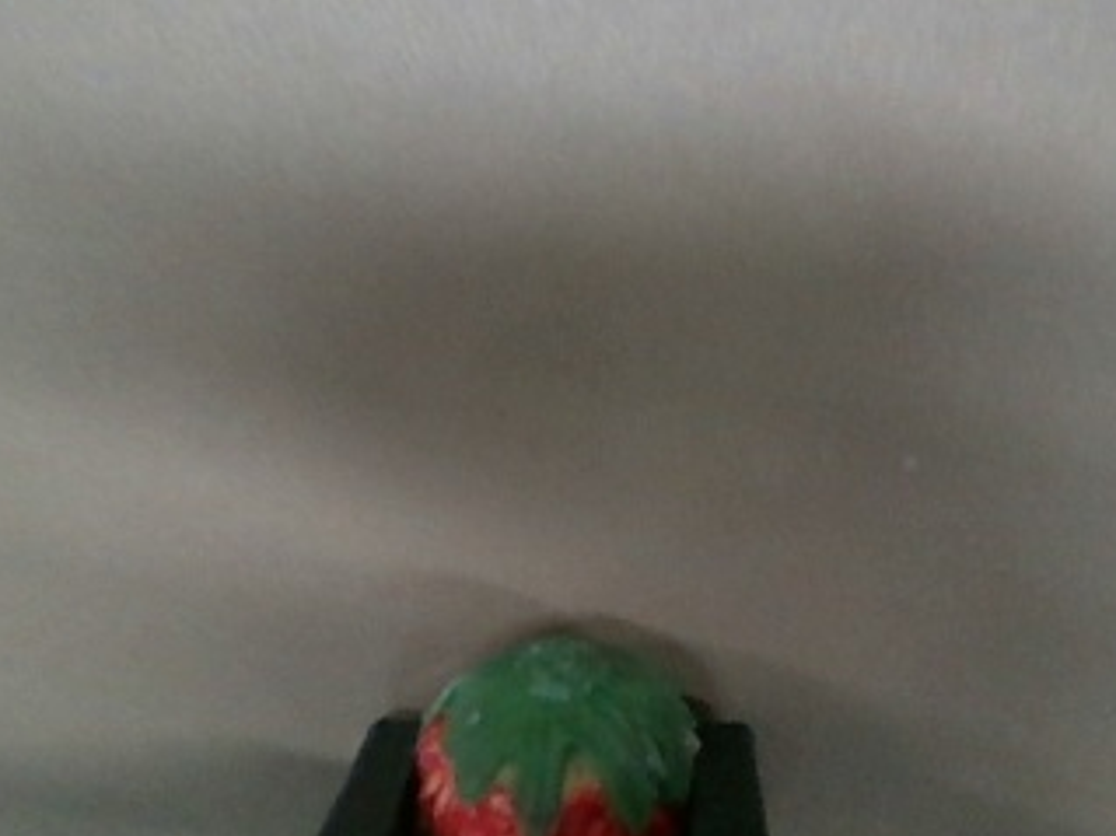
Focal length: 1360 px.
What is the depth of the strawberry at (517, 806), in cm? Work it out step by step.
Physical size ≈ 2.7 cm
Endpoints: (421, 806), (683, 806)
Size in the image = 683 - 421 = 262 px
Distance from the camera = focal length * physical size / size in the image = 1360 * 2.7 / 262 = 14.0 cm
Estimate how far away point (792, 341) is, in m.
0.14
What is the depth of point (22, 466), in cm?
14.8
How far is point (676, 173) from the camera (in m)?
0.14
